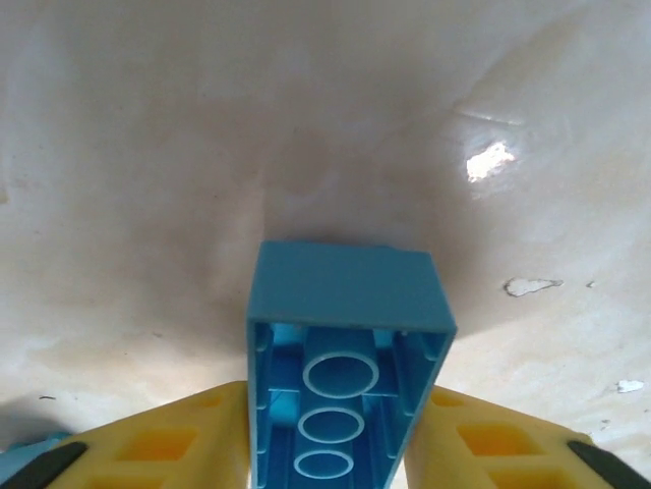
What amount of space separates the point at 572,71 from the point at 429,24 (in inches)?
0.94

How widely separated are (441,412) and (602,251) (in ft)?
0.15

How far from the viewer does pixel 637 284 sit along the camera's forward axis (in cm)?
8.7

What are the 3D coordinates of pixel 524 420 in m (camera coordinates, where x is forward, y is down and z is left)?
(0.070, 0.030, -0.035)

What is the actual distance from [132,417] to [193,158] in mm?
48

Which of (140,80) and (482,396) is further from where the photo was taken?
(482,396)

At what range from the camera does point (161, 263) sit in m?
0.08

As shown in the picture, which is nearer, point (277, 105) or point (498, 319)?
point (277, 105)

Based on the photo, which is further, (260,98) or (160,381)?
(160,381)

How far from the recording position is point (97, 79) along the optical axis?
2.39 inches

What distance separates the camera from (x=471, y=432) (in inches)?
2.77

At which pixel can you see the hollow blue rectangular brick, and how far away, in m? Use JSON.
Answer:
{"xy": [351, 295], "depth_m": 0.063}

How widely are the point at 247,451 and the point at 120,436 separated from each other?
2.7 centimetres

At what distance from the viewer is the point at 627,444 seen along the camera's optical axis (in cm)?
12.8

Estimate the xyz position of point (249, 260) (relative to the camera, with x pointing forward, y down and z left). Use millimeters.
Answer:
(82, 2, 15)

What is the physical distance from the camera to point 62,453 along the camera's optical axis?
61 millimetres

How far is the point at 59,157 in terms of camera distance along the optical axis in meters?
0.07

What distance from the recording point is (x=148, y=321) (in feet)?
0.30
